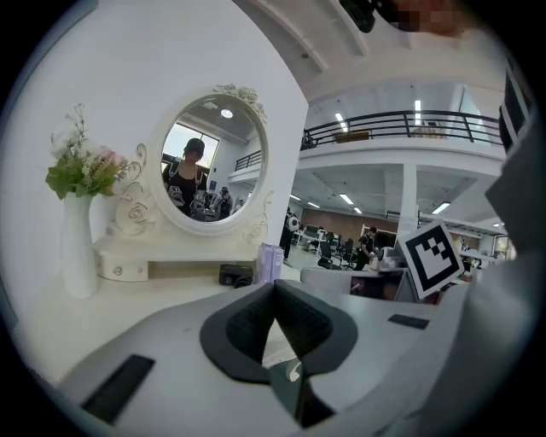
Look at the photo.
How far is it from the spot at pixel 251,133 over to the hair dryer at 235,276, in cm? 63.3 centimeters
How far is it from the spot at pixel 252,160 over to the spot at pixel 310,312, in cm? 64.6 centimeters
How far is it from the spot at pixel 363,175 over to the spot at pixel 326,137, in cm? 138.3 centimeters
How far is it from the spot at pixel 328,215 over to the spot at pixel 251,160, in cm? 532.3 centimeters
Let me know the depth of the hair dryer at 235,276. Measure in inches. The depth is 15.9 inches.
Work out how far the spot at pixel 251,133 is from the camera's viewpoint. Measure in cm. It's about 56.7 centimeters away.
